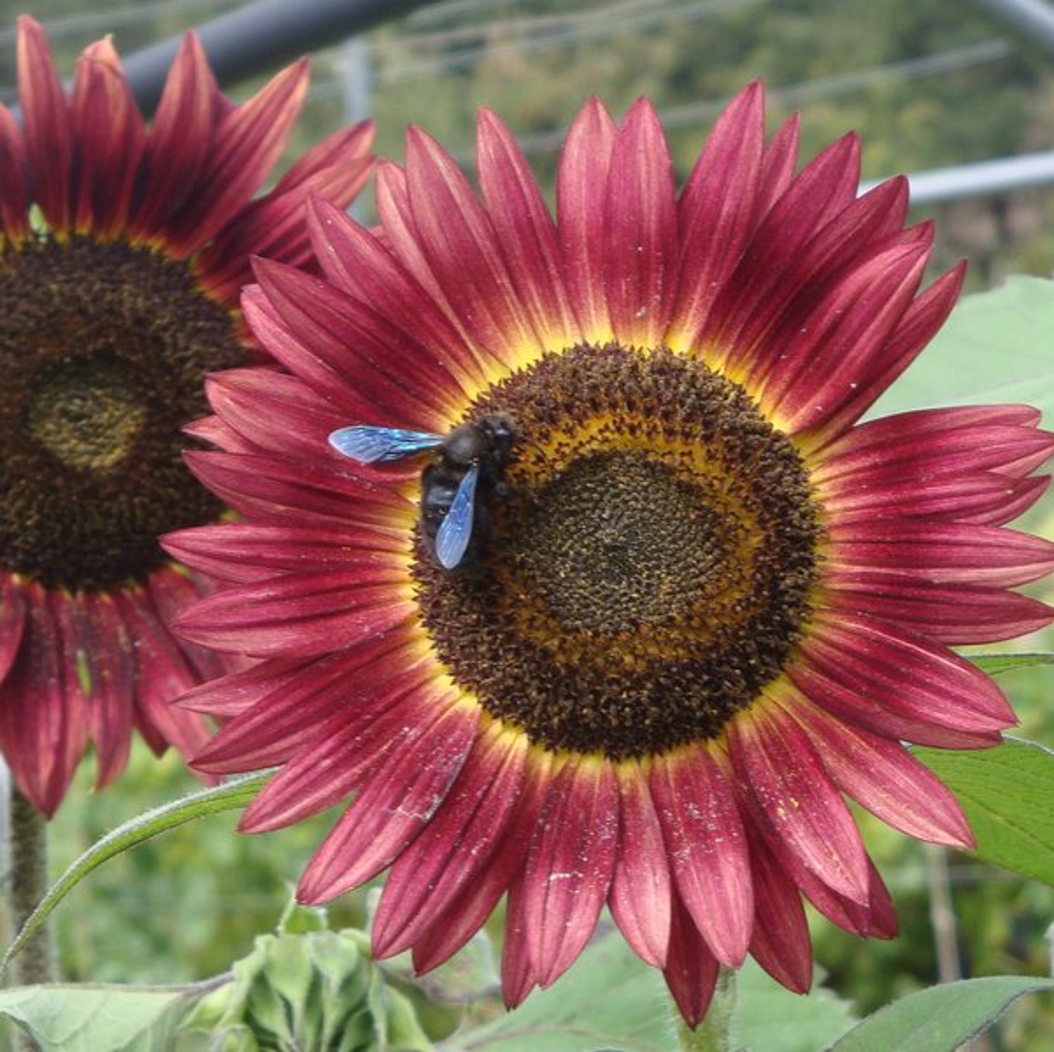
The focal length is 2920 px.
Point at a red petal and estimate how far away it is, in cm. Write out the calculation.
Pixel: (719, 209)
Edges: (681, 342), (754, 83)
Span in the image = sqrt((754 - 681)^2 + (342 - 83)^2) = 269 px
True span: about 4.4 cm
Distance = focal length * true span / span in the image = 2920 * 4.4 / 269 = 47.8 cm
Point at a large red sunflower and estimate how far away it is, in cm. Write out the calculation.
Pixel: (611, 549)
Edges: (548, 984), (653, 114)
Span in the image = sqrt((653 - 548)^2 + (984 - 114)^2) = 876 px
True span: about 14.7 cm
Distance = focal length * true span / span in the image = 2920 * 14.7 / 876 = 49.0 cm
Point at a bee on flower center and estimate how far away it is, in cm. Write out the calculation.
Pixel: (446, 476)
Edges: (339, 428), (488, 502)
Span in the image = sqrt((488 - 339)^2 + (502 - 428)^2) = 166 px
True span: about 2.8 cm
Distance = focal length * true span / span in the image = 2920 * 2.8 / 166 = 49.3 cm
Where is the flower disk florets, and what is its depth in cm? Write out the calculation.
Pixel: (628, 558)
Edges: (558, 747), (698, 362)
Span in the image = sqrt((698 - 558)^2 + (747 - 362)^2) = 410 px
True span: about 7.1 cm
Distance = focal length * true span / span in the image = 2920 * 7.1 / 410 = 50.6 cm
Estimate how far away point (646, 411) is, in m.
0.509
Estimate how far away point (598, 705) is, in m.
0.498
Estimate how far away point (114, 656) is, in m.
0.602
